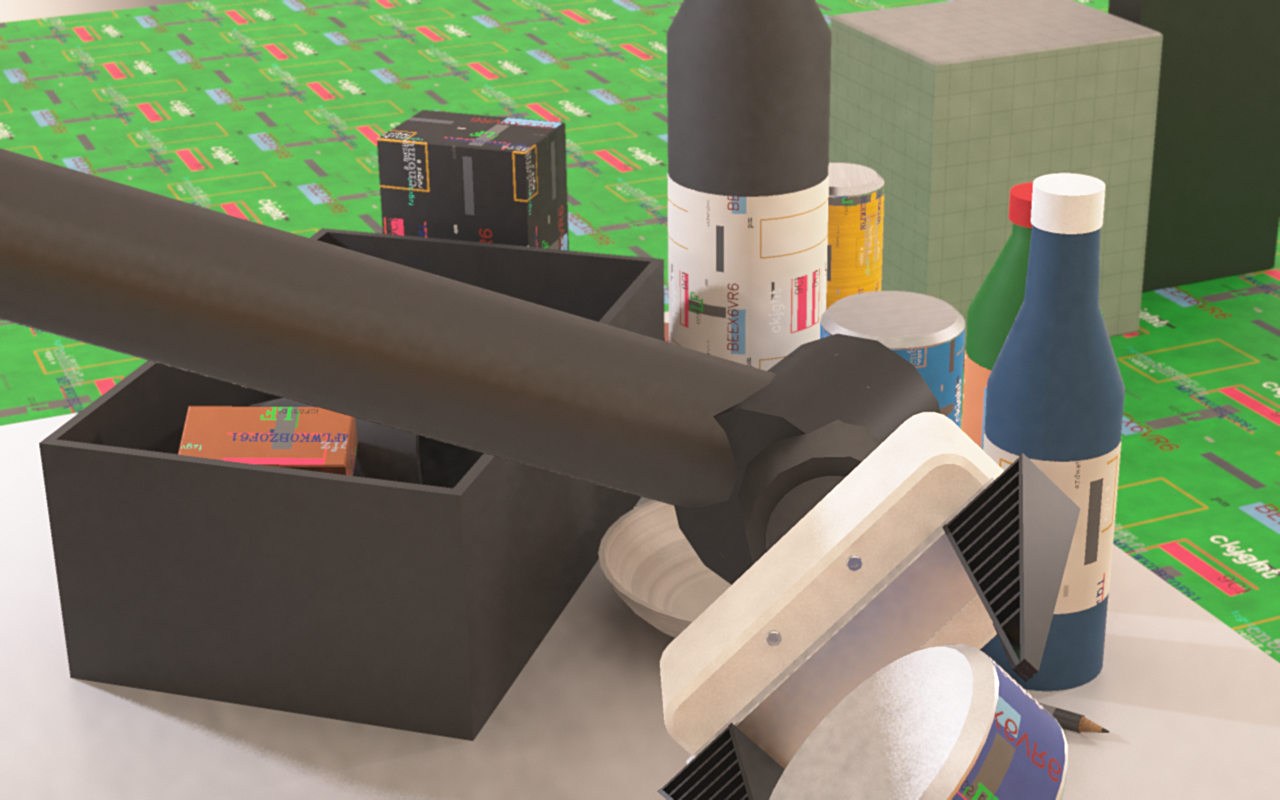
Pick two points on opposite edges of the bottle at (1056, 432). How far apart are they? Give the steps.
Physical size ≈ 5.8 cm
Edges: (985, 427), (1120, 437)
Size in the image = sqrt((1120 - 985)^2 + (437 - 427)^2) = 135 px
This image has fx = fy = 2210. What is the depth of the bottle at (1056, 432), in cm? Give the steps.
Depth = focal length * physical size / size in the image = 2210 * 5.8 / 135 = 94.9 cm
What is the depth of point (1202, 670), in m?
1.017
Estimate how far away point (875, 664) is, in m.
0.666
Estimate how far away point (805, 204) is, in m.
1.182
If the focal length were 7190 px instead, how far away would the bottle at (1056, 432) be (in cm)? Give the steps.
Depth = focal length * physical size / size in the image = 7190 * 5.8 / 135 = 308.9 cm
